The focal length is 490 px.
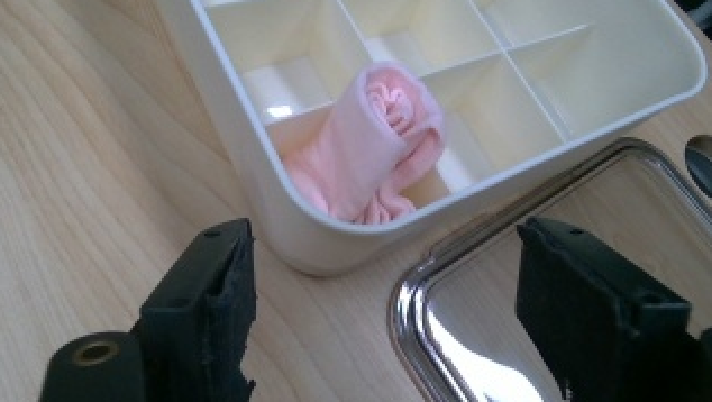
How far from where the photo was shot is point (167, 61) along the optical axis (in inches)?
9.28

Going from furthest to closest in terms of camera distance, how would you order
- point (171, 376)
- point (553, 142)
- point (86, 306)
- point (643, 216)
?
point (643, 216)
point (553, 142)
point (86, 306)
point (171, 376)

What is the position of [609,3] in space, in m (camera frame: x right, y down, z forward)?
(0.122, -0.095, 0.240)

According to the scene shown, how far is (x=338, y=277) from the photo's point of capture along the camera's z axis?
21.5 cm

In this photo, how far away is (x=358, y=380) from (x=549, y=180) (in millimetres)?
145

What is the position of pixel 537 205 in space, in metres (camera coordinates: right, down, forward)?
(0.094, 0.003, 0.254)

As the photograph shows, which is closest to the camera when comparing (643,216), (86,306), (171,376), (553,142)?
(171,376)

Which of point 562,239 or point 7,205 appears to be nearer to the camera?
point 562,239

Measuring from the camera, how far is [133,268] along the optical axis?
0.20 m

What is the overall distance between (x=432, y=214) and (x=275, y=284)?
83 mm

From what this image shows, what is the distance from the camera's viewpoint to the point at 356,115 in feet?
0.56

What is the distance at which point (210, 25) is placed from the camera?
0.16m

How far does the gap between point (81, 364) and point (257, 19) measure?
18.2 cm

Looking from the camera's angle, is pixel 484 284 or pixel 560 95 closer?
pixel 484 284

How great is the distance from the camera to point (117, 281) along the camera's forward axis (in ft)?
0.63

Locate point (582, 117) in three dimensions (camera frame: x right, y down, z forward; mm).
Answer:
(123, -45, 268)

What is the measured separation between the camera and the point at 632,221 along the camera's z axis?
0.879 ft

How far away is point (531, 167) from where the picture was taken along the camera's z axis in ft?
0.56

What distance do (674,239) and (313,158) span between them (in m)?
0.21

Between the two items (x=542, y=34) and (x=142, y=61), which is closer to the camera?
(x=142, y=61)

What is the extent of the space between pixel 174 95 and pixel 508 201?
0.564ft

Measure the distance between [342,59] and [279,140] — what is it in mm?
59

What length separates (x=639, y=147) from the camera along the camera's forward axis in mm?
286
